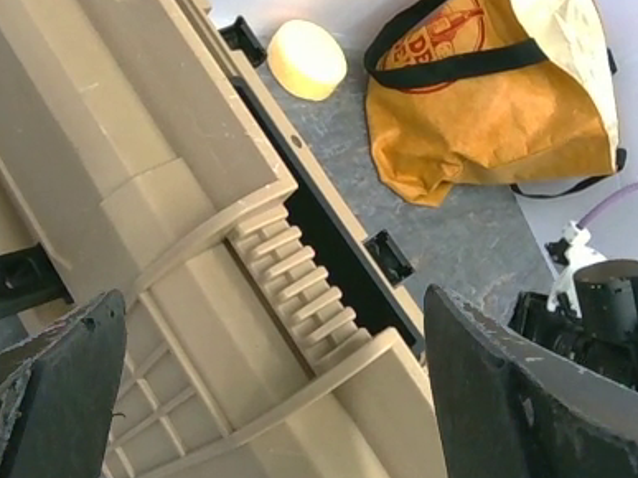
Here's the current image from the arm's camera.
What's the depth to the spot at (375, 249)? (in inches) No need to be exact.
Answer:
23 in from the camera.
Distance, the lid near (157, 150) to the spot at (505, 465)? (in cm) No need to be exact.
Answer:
Looks like 15 cm.
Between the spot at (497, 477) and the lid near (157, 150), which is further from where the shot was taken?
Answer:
The lid near (157, 150) is farther.
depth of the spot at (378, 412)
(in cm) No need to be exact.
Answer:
The camera is 20 cm from the spot at (378, 412).
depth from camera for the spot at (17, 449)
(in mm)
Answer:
The camera is 86 mm from the spot at (17, 449).
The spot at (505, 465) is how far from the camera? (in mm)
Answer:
Estimated at 98 mm.
